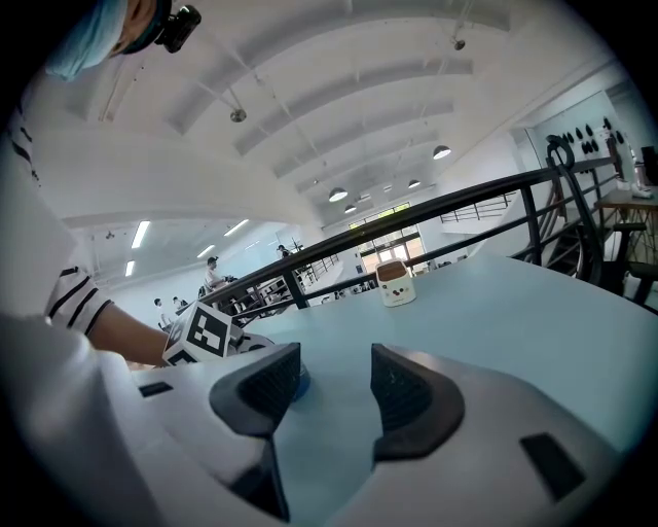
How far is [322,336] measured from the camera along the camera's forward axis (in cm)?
43.3

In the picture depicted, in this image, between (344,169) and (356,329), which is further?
(344,169)

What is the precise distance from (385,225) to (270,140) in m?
3.791

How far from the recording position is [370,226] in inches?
26.05

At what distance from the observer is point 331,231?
6415mm

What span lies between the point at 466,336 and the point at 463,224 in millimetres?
6750

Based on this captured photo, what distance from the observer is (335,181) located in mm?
5262

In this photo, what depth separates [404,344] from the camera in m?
0.274

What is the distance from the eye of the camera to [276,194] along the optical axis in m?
4.220

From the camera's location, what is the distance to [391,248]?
22.281ft

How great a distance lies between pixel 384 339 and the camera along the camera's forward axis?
316 millimetres

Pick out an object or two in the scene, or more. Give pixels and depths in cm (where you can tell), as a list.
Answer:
- tape [298,383]
- white container [394,283]: 42.1 cm

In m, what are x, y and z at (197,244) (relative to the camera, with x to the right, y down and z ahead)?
(-4.997, -0.831, 4.759)

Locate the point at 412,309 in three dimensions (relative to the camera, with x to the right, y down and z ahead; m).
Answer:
(0.217, 0.114, 0.379)

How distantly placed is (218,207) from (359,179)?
477.0 centimetres

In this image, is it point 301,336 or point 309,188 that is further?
point 309,188

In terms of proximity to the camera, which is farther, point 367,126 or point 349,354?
point 367,126

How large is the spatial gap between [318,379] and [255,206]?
3.947 m
